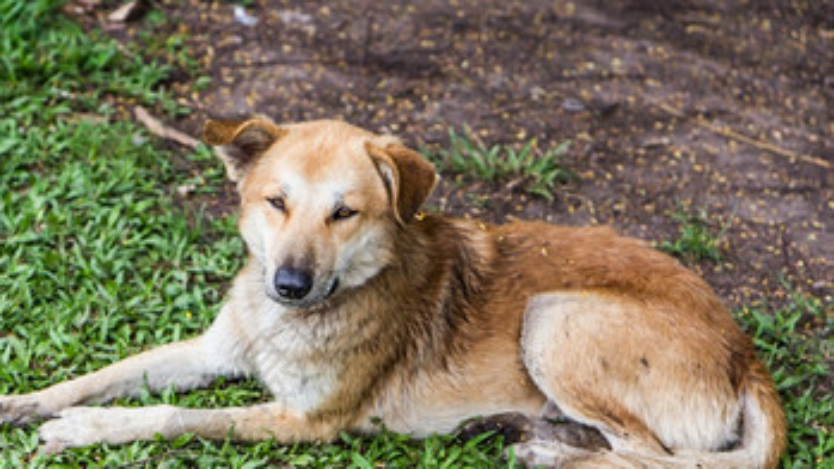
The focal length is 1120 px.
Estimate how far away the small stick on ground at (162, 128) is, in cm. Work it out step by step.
Opposite edges: (132, 109), (196, 147)
Actual size ≈ 44.4 cm
Size in the image = √((196 - 132)² + (147 - 109)²) = 74 px
Distance = focal length × actual size / size in the image = 1120 × 44.4 / 74 = 672.0 cm
